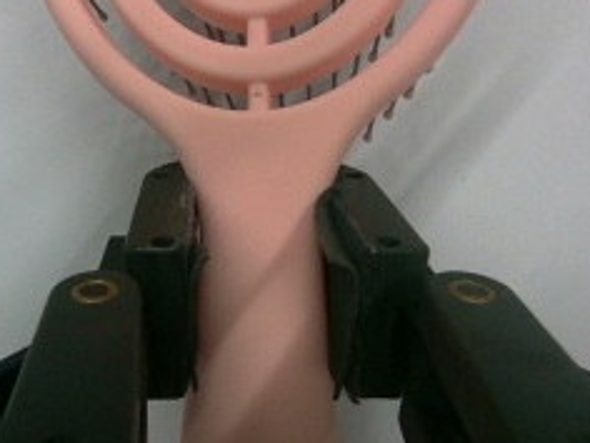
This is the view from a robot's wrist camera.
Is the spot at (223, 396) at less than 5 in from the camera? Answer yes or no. Yes
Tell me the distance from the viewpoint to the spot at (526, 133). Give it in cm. 12.2 cm
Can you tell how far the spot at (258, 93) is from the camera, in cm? 8.9 cm
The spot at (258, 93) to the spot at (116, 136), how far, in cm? 4.3 cm
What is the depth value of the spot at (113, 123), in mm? 117 mm
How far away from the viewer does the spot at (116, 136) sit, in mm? 116 mm
